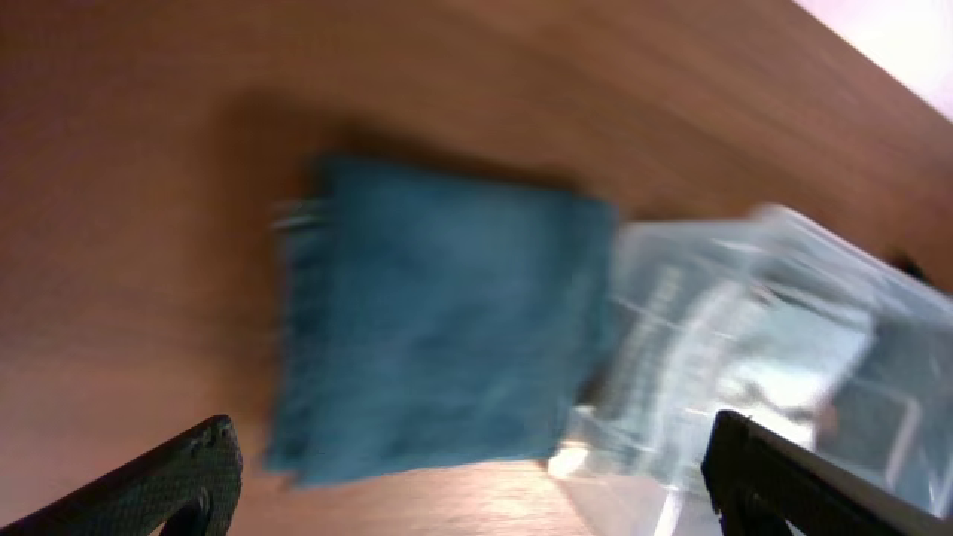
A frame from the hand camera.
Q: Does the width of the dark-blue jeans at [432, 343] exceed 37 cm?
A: no
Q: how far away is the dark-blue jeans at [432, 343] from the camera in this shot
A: 30.4 cm
